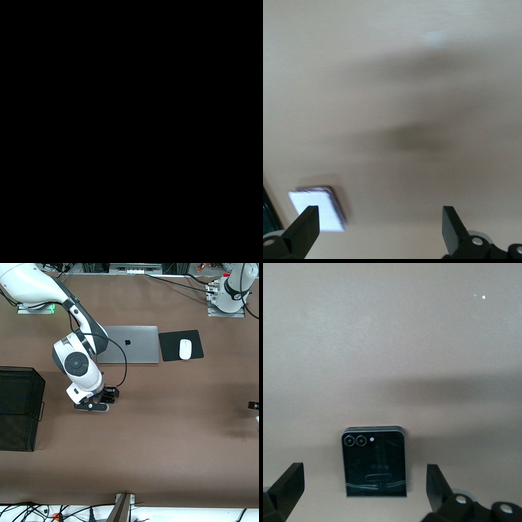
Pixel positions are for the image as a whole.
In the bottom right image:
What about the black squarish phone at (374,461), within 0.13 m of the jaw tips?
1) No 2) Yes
2)
